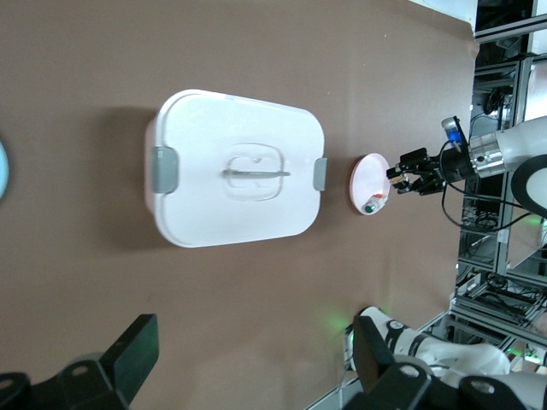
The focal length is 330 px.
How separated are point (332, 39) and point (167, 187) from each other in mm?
609

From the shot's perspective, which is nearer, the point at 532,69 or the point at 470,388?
the point at 470,388

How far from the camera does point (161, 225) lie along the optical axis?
0.483 m

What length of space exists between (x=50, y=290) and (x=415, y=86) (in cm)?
112.7

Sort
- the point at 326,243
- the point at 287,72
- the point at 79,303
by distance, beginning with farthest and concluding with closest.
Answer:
the point at 326,243 > the point at 287,72 > the point at 79,303

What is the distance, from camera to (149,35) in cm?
57.0

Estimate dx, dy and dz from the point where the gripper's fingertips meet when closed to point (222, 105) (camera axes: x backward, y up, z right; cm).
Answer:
(-34.2, 22.0, -7.2)

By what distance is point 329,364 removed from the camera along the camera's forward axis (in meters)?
1.015

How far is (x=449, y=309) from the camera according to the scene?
151.8cm

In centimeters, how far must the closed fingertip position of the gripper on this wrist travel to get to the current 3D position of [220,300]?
60.2

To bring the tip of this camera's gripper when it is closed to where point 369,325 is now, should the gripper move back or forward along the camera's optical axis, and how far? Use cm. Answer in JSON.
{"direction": "back", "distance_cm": 2.8}

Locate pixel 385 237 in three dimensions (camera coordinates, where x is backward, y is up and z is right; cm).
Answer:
(-110.2, -9.4, 36.5)

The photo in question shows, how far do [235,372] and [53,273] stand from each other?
470 millimetres

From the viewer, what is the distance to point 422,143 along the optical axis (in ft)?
3.806

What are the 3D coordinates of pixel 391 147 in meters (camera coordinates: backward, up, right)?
(-1.045, 0.194, 0.363)

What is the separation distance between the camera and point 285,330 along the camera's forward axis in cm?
87.7

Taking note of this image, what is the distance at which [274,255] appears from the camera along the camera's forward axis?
0.816m

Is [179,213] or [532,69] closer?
[179,213]

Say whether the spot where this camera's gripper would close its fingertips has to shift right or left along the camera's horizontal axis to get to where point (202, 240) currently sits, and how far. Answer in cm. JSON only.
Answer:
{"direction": "left", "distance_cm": 10.6}

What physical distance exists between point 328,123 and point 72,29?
1.893 feet

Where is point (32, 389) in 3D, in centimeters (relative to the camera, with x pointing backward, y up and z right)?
(-10.3, -5.7, -7.7)

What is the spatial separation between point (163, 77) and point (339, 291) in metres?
0.741

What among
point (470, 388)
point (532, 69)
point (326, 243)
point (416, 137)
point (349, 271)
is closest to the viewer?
point (470, 388)

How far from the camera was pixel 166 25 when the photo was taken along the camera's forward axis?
1.916ft

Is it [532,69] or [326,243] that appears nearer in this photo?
[326,243]

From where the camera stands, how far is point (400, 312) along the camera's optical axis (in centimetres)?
123.7

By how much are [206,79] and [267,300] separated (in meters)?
0.523
